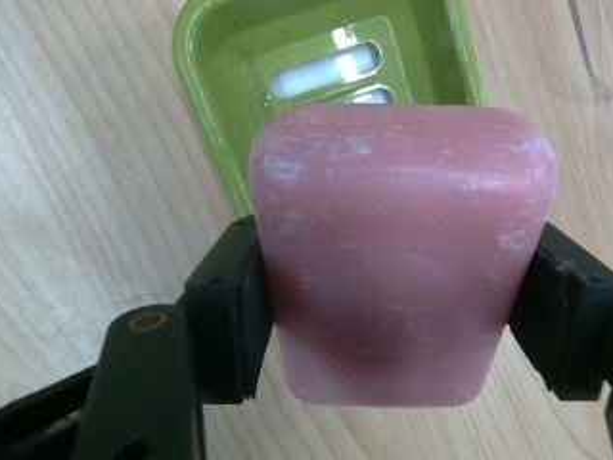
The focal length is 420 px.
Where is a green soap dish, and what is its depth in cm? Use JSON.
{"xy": [272, 54], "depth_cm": 14.4}
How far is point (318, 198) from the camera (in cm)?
6.3
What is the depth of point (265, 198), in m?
0.07
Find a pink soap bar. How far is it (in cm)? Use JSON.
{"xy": [401, 192], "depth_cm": 6.1}
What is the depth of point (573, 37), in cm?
17.9
